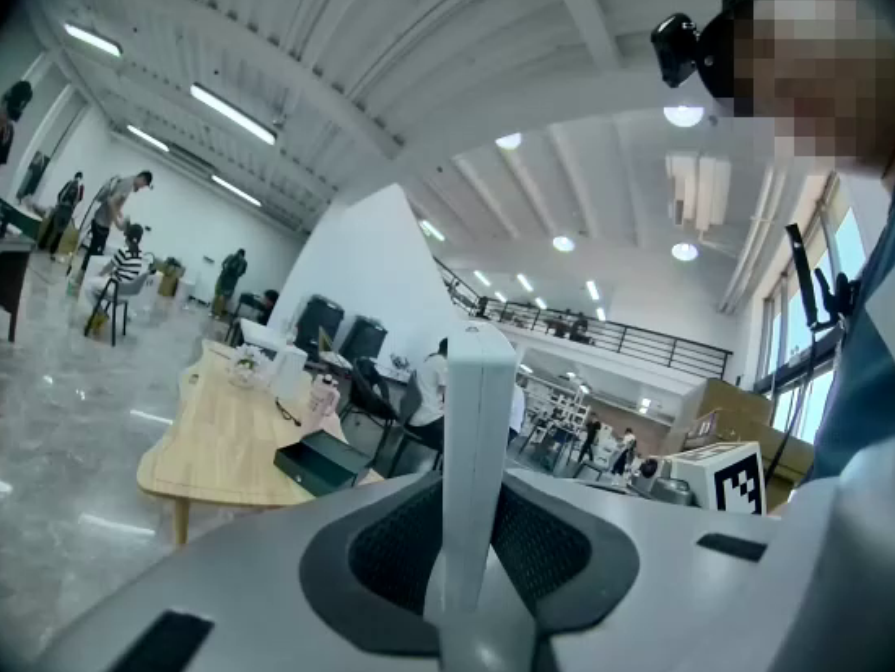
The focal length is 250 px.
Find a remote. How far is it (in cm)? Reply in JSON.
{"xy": [480, 420], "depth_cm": 7.5}
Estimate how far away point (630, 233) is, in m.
5.320
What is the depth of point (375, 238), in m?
4.059
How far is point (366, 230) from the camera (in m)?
3.885
